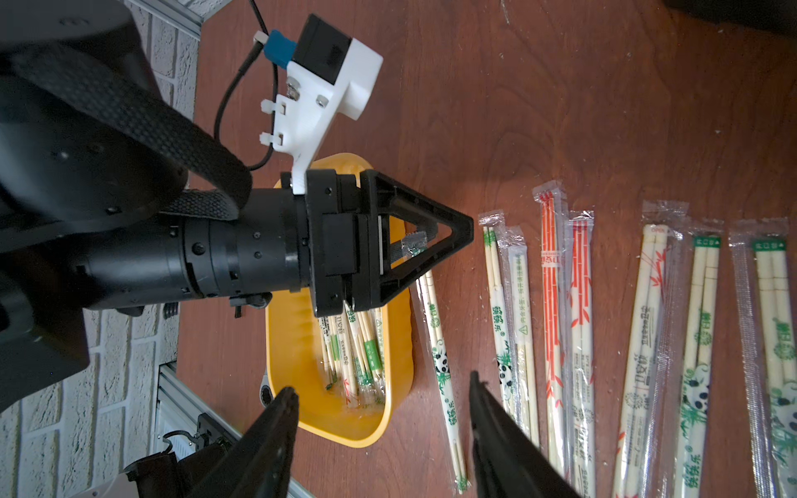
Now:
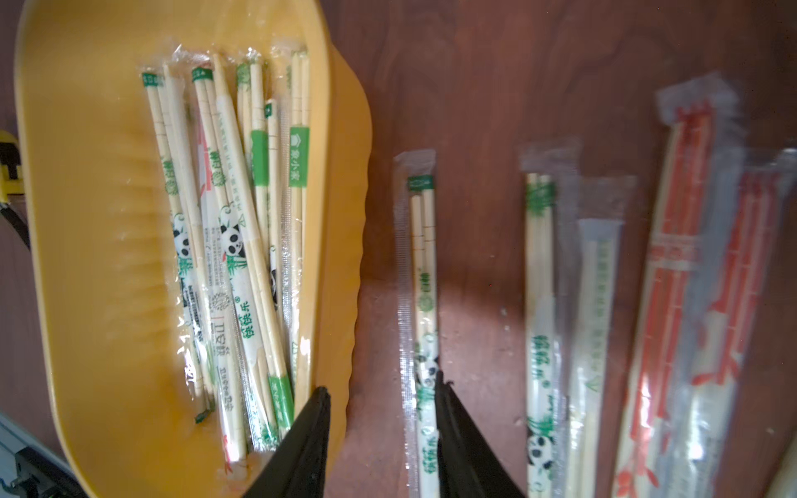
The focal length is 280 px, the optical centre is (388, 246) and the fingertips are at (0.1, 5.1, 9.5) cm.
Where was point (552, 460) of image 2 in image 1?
[511, 380]
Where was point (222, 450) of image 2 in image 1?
[344, 394]
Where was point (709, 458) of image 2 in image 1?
[585, 367]
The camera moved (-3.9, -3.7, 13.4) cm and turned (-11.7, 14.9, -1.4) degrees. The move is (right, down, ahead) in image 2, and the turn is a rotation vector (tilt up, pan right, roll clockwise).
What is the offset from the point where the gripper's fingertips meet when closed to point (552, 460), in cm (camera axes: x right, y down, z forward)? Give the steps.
In image 1: (511, 380)
Lens distortion: small
With the camera's turn undone = (511, 380) rotated by (11.7, -14.9, 1.4) degrees = (424, 310)
Parallax in y = 310 - 460 = -150 px
Pixels from centre = 310 - 246 = 64 px
Depth = (focal length · move down - pixels from centre · move ahead) / parallax = (280 · (-3.7) - 64 · 13.4) / (-150) = (-1036 - 857.6) / (-150) = -1893.6 / (-150) = 12.6 cm
Right of the camera ≈ 7.4 cm
Down from the camera ≈ 9.0 cm
Offset = (right, down, depth) - fingertips = (7.4, 9.0, 12.6) - (0.1, 5.1, 9.5) = (7.3, 3.9, 3.1) cm
Between the fingers? no
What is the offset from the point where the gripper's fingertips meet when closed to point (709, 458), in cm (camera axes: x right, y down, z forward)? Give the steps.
In image 1: (585, 367)
Lens distortion: small
With the camera's turn undone = (585, 367) rotated by (11.7, -14.9, 1.4) degrees = (482, 296)
Parallax in x = 482 - 709 = -227 px
Pixels from centre = 482 - 388 = 94 px
Depth = (focal length · move right - pixels from centre · move ahead) / parallax = (280 · (-3.9) - 94 · 13.4) / (-227) = (-1092 - 1259.6) / (-227) = -2351.6 / (-227) = 10.4 cm
Right of the camera ≈ 12.0 cm
Down from the camera ≈ 7.4 cm
Offset = (right, down, depth) - fingertips = (12.0, 7.4, 10.4) - (0.1, 5.1, 9.5) = (11.9, 2.3, 0.9) cm
Between the fingers? no
